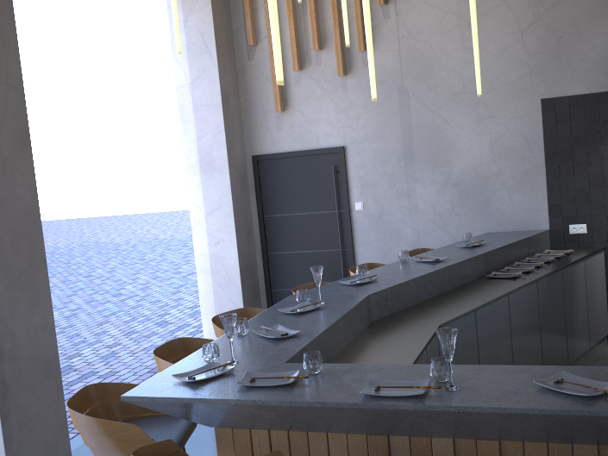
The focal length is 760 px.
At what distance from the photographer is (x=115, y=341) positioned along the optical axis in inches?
369

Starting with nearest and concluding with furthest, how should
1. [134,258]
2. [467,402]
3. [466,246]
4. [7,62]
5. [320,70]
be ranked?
[467,402], [7,62], [466,246], [320,70], [134,258]

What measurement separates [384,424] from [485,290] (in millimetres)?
2836

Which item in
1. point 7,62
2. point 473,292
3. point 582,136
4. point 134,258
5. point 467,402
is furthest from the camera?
point 134,258

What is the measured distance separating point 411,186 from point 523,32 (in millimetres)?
1748

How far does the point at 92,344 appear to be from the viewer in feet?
30.7

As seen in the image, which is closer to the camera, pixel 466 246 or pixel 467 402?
pixel 467 402

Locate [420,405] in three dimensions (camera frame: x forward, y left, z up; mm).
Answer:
(2764, -417, -638)

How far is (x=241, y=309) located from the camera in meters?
5.11

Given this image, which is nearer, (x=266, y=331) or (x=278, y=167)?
(x=266, y=331)

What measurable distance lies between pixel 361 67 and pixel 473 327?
135 inches

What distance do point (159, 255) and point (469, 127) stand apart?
11.9m

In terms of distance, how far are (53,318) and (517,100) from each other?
4.56 m

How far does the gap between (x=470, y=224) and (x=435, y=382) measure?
4.59 meters

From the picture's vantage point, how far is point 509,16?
707cm

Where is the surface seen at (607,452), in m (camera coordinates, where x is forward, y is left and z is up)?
(2.77, -1.08, -0.80)

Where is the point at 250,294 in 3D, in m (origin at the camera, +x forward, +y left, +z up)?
(8.03, 0.56, -0.70)

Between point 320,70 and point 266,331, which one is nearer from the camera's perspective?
point 266,331

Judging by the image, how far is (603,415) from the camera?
2560mm

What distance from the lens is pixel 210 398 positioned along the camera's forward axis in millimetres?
3052

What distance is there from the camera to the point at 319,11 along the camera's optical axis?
7647 mm

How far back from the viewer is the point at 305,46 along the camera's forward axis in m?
7.74

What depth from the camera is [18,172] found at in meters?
4.79
